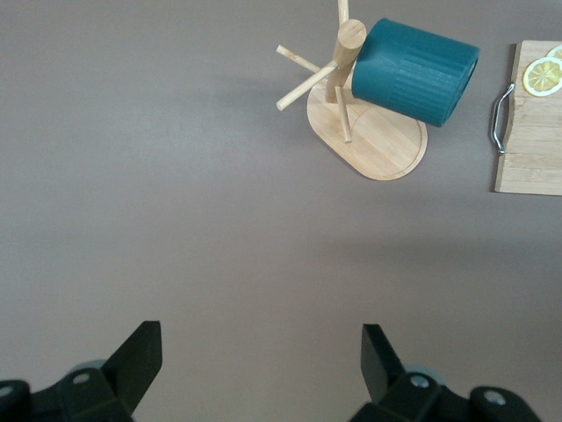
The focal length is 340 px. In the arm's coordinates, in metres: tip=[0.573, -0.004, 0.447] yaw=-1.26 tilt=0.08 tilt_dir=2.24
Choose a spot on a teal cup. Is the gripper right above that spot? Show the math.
Teal cup: at (413, 72)
Going straight down, the gripper lands at: (296, 219)
Offset right in the image ≈ 0.124 m
Offset up in the image ≈ 0.174 m
Image right, in the arm's axes = (cos(yaw), sin(yaw)) = (cos(-1.26), sin(-1.26)) = (0.306, -0.952)
Image up, in the arm's axes = (-sin(yaw), cos(yaw)) = (0.952, 0.306)
Move = offset right × image right + offset up × image up = 0.124 × (0.306, -0.952) + 0.174 × (0.952, 0.306) = (0.204, -0.065) m
New position = tip + move = (0.573, -0.004) + (0.204, -0.065) = (0.777, -0.069) m
Length of the move = √(0.204² + (-0.065)²) = 0.214 m
Lined up (within 0.02 m)? 0.214 ≥ 0.02, so no
